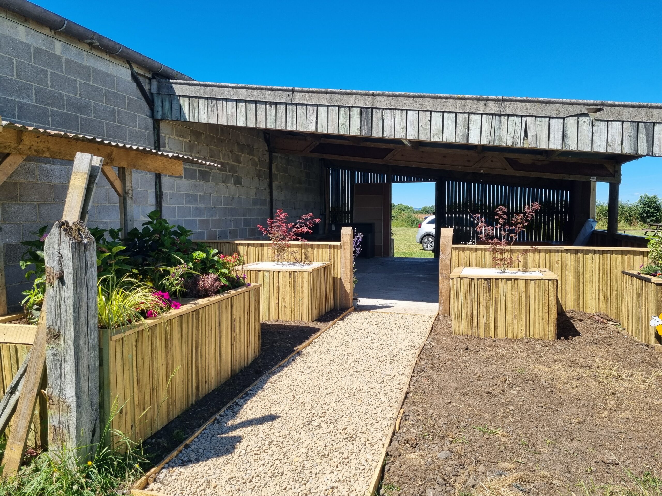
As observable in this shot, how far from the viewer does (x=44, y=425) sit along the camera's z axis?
8.18 ft

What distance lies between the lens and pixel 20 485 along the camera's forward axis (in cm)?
223

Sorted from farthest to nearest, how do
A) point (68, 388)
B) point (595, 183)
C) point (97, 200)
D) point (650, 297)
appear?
point (595, 183), point (97, 200), point (650, 297), point (68, 388)

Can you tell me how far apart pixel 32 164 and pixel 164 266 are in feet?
7.22

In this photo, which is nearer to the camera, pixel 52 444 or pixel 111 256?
pixel 52 444

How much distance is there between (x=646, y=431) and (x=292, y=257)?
462 cm

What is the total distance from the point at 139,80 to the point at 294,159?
5.52 metres

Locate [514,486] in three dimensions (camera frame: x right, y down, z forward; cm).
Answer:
(88, 115, 221)

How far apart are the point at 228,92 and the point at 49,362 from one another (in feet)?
16.4

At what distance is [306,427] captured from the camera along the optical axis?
2912 millimetres

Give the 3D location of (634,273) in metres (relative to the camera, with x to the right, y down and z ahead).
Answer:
(3.33, 0.28, 5.03)

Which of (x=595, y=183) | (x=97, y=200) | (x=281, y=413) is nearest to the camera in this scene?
(x=281, y=413)

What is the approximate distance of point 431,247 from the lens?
1706 cm

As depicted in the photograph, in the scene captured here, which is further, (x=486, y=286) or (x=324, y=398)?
(x=486, y=286)

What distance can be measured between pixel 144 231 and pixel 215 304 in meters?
1.09

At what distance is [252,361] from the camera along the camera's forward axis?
13.9ft

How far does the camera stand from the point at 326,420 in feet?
9.91

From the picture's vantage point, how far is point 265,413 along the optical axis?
3.11 meters

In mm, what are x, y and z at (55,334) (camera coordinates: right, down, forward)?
(-1328, 418, 2213)

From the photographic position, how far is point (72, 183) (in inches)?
96.5

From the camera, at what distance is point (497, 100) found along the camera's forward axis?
18.4 ft

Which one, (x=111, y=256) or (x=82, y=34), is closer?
(x=111, y=256)

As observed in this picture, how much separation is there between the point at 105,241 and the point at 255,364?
1661 millimetres
